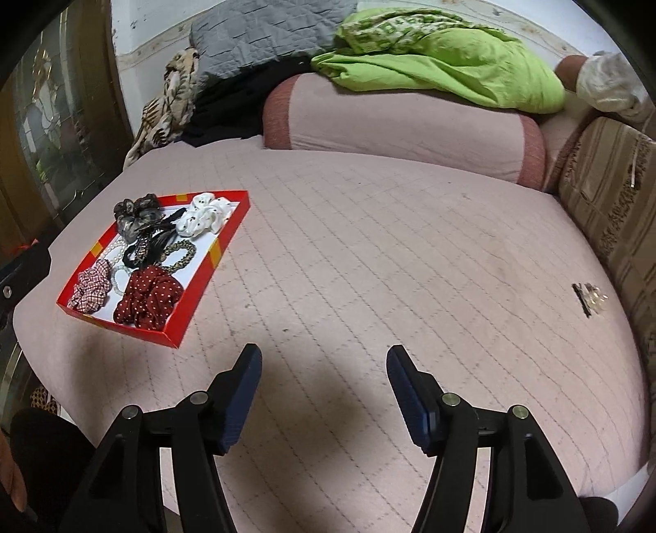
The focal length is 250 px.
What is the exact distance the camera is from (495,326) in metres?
0.225

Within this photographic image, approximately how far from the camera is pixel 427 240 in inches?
12.65

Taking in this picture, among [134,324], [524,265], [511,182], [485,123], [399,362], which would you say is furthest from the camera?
[511,182]

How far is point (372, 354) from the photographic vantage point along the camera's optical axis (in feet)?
0.711

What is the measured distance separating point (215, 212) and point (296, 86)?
487 mm

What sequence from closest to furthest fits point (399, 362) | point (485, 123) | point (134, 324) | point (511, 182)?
point (399, 362) < point (134, 324) < point (485, 123) < point (511, 182)

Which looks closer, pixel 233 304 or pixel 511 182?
pixel 233 304

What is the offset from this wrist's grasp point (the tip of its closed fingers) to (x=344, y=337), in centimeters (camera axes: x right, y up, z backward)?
(1.8, -1.4, -10.0)

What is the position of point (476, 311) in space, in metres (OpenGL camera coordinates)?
(0.168, -0.031, -0.241)

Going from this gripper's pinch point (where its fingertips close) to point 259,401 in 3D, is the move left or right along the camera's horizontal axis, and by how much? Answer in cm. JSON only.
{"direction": "left", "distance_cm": 5.4}

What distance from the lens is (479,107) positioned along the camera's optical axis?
1.389 ft

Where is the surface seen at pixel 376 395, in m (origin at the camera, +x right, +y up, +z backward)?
(0.043, -0.092, -0.191)

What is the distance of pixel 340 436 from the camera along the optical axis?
168mm

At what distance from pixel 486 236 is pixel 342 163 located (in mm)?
324

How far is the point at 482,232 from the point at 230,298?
0.369 m

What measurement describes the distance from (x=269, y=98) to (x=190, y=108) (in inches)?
13.13

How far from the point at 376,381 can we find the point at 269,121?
67.0 centimetres

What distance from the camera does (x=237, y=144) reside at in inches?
23.75

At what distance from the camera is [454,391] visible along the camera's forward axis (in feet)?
0.609

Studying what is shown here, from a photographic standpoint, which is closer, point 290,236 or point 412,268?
point 412,268

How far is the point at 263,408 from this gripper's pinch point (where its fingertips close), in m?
0.099

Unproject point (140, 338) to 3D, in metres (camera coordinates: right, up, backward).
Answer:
(-0.198, -0.060, -0.216)

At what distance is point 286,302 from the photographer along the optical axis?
259mm

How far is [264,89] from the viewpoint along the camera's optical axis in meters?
0.542

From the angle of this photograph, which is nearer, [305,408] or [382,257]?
[305,408]

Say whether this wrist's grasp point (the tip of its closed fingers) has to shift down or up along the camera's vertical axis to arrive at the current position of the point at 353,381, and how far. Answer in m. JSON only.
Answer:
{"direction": "down", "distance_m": 0.046}

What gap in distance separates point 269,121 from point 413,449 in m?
0.741
